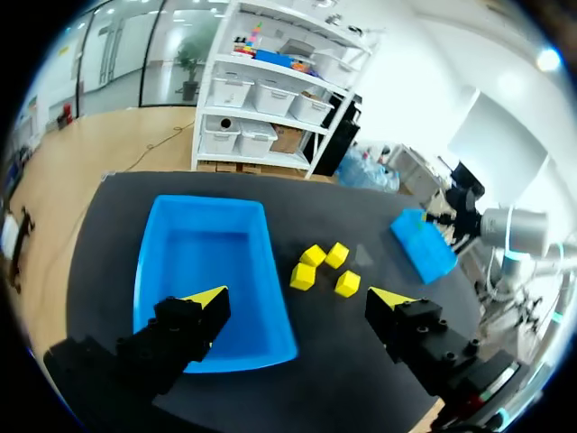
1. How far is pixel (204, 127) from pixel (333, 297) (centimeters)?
145.0 cm
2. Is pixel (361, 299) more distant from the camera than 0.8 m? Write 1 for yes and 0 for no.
0
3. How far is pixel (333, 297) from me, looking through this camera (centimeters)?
31.1 cm
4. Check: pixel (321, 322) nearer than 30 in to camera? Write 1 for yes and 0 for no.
1
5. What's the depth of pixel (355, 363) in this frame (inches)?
9.2 in
